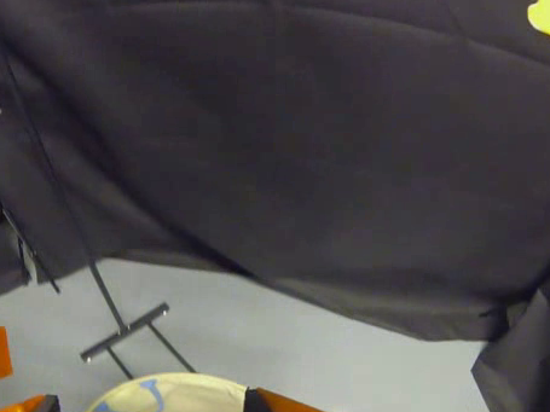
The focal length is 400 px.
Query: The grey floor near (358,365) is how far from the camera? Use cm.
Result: 79.9
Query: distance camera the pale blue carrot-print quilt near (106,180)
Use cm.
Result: pale blue carrot-print quilt not visible
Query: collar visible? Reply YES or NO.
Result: NO
